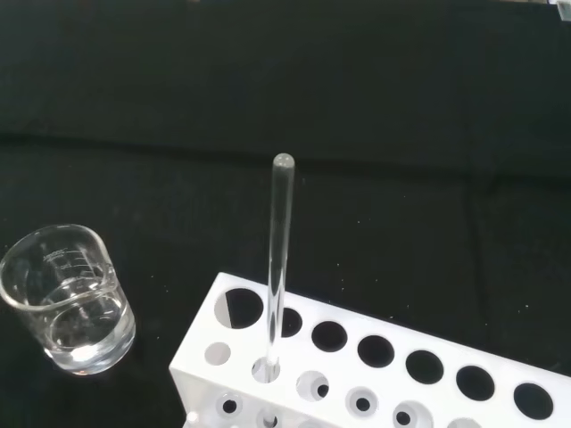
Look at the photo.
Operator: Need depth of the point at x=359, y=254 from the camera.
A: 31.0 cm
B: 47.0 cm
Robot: B
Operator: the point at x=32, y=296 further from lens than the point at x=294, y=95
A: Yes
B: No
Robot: B
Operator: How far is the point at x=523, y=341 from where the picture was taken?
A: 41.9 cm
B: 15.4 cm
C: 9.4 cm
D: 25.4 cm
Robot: A
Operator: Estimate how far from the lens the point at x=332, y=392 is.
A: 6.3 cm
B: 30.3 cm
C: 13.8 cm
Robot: B
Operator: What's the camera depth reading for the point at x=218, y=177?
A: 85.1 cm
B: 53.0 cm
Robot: B
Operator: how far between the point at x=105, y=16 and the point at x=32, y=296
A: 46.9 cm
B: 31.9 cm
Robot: A
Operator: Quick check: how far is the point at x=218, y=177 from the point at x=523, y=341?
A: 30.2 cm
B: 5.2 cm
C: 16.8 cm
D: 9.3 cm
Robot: A
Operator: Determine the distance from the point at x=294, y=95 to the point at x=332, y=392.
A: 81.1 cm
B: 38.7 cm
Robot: B
